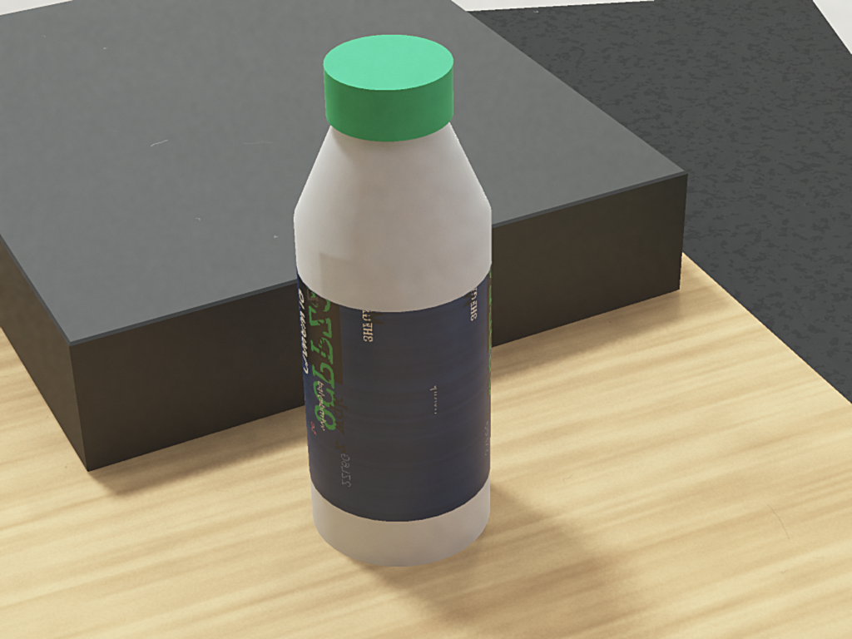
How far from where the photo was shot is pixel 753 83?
0.71 m

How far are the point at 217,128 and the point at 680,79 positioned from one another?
8.36 inches

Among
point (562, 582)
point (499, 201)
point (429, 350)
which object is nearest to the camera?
point (429, 350)

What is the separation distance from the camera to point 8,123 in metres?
0.59

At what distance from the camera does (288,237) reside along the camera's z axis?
529mm

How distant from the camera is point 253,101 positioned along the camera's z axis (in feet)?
1.98

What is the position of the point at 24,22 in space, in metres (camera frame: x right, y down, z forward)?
(-0.146, -0.108, 0.661)

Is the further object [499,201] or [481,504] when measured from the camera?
[499,201]

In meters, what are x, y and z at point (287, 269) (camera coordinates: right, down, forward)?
(-0.039, -0.014, 0.514)

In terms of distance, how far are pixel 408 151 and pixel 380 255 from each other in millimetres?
25

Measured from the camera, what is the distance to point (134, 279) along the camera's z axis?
1.676ft

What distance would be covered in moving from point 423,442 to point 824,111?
0.992 feet

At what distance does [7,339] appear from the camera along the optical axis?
564 millimetres

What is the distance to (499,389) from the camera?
0.54 meters

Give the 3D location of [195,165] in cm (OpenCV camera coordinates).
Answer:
(-7.2, -4.8, 56.7)

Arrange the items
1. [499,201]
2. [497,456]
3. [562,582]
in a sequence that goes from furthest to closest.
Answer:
[499,201] → [497,456] → [562,582]

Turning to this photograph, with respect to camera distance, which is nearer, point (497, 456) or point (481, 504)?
point (481, 504)

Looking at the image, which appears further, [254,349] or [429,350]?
[254,349]

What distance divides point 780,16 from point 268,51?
0.796ft

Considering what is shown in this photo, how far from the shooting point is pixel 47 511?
19.45 inches

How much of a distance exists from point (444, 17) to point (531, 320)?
0.495ft

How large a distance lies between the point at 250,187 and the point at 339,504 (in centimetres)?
12.7

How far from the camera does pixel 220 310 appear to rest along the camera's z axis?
0.50 m
